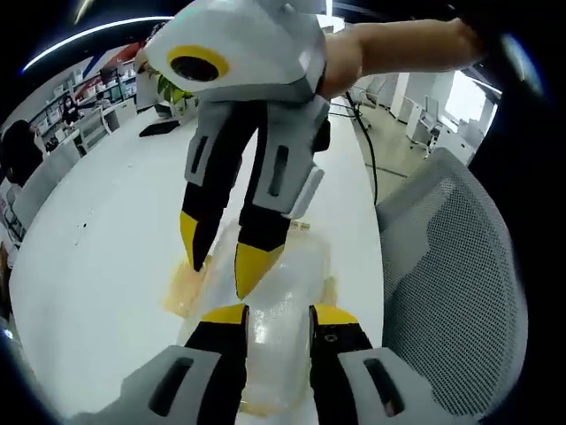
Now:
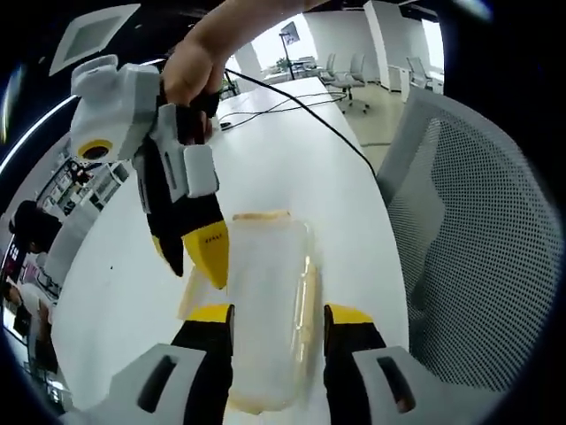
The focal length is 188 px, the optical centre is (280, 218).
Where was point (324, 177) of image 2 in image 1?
[331, 193]
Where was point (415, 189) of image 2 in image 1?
[409, 230]
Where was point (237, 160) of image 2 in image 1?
hidden
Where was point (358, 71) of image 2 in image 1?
[374, 92]
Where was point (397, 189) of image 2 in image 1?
[393, 223]
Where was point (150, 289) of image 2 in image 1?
[134, 262]
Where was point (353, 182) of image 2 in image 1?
[357, 206]
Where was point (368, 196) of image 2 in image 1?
[368, 223]
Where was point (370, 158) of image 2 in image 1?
hidden
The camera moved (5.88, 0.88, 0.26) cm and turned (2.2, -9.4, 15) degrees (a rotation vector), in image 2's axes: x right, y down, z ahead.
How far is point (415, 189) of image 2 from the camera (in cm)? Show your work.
In image 1: (409, 230)
Lens distortion: too large to triangulate
Depth: about 21.9 cm
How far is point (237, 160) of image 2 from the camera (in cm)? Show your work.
In image 1: hidden, so can't triangulate
Depth: about 45.3 cm
